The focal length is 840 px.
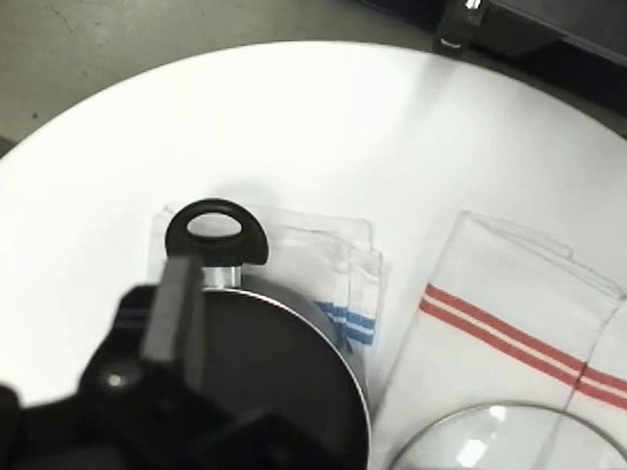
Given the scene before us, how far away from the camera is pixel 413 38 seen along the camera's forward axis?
156.1cm

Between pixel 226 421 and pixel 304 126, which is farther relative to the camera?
pixel 304 126

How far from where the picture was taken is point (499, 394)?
2.526ft

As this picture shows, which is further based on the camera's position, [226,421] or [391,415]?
[391,415]

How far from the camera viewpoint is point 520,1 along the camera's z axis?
0.548 m

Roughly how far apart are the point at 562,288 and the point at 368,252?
17.1cm

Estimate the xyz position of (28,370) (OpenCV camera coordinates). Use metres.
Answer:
(-0.286, 0.136, 0.835)

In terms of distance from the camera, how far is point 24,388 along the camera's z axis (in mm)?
838

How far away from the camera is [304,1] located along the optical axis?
5.158 feet

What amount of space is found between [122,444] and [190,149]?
0.694 meters

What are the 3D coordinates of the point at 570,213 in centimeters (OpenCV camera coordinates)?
(22.3, -1.9, 74.6)

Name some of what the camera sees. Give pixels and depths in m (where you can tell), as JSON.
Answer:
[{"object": "lid", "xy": [509, 439], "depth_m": 0.773}, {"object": "pot", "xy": [282, 363]}]

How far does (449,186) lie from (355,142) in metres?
0.093

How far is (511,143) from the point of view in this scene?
0.745 metres

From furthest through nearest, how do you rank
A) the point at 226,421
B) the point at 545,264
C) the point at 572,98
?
1. the point at 572,98
2. the point at 545,264
3. the point at 226,421

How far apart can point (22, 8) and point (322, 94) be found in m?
1.103

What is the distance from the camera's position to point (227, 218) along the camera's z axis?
69.3 cm

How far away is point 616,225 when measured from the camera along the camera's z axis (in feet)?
2.437
